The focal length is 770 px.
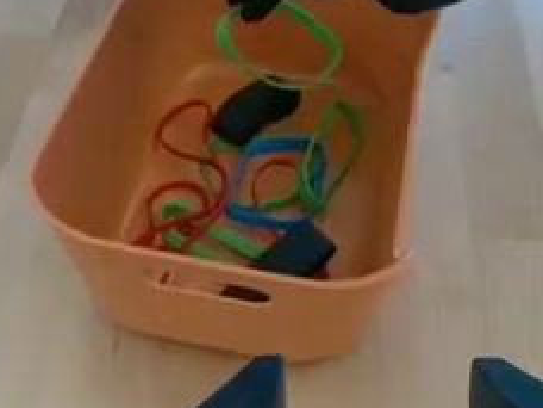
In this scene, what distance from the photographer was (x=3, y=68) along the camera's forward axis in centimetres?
43.7

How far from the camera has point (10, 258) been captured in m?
0.352

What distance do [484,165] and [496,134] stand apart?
0.027 meters

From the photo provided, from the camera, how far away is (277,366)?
3.97 inches

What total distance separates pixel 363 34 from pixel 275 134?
7.1cm

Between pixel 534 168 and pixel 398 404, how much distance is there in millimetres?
164

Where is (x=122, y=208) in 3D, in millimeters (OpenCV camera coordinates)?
(-70, 3, 365)

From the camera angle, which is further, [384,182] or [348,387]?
[384,182]

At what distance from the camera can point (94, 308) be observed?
33.7 cm

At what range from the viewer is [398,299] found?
34.8 centimetres

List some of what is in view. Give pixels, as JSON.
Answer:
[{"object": "green rubber band", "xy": [277, 39]}, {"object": "bin", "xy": [108, 227]}]

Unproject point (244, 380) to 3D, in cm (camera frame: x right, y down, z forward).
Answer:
(-0.3, 2.2, 9.5)

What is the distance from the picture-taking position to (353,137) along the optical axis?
0.409m

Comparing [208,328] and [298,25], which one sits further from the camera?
[298,25]

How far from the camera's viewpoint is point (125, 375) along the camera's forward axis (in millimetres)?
316

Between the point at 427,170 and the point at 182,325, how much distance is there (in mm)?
166

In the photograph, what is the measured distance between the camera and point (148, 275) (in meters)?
0.278

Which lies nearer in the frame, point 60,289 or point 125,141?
point 60,289
